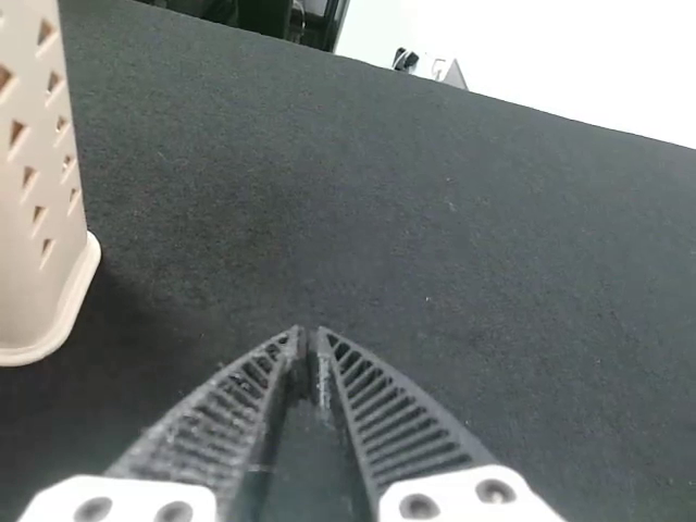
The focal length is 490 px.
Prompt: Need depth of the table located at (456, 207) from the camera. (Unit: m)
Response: 0.327

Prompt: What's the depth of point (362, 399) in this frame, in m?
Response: 0.106

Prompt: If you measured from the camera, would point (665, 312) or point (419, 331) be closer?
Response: point (419, 331)

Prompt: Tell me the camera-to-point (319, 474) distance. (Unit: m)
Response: 0.195

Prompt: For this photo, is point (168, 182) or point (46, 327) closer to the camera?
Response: point (46, 327)

